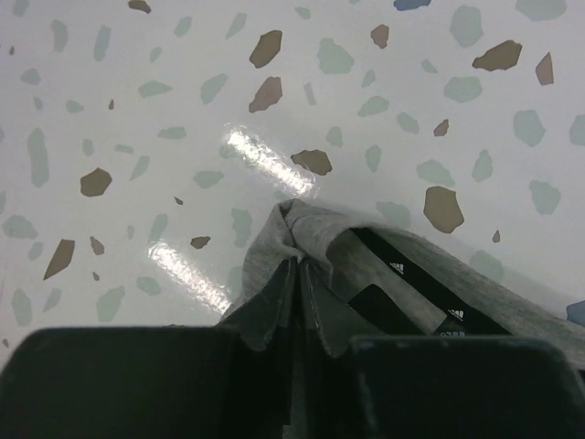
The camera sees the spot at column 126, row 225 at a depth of 18.4 cm.
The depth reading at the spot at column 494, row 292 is 14.6 cm.
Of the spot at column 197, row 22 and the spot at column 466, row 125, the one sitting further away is the spot at column 197, row 22.
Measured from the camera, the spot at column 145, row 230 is 18.2 cm away.
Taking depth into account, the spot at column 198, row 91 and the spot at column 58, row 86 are 8.3 cm apart.
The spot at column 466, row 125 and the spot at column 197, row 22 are 14.0 cm apart.
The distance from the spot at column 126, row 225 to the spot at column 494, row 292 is 17.5 cm.
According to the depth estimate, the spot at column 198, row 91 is 17.9 cm from the camera.
